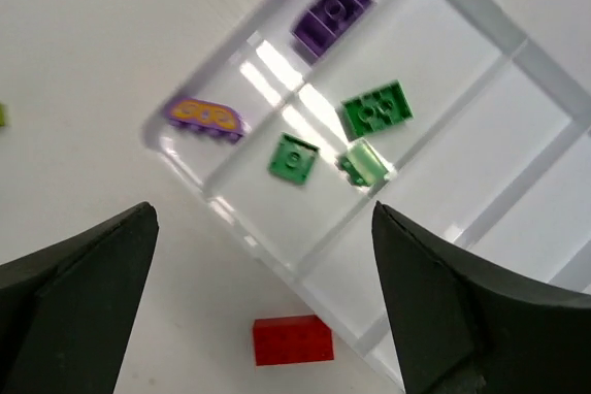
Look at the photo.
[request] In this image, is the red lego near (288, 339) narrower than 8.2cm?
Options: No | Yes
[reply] Yes
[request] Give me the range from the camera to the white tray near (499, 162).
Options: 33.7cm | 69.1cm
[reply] 33.7cm
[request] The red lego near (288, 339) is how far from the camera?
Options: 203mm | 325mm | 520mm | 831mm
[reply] 325mm
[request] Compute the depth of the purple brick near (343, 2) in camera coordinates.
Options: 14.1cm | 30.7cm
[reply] 30.7cm
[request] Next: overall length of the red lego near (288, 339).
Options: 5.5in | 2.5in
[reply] 2.5in
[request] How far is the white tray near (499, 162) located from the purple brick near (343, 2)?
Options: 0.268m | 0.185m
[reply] 0.185m
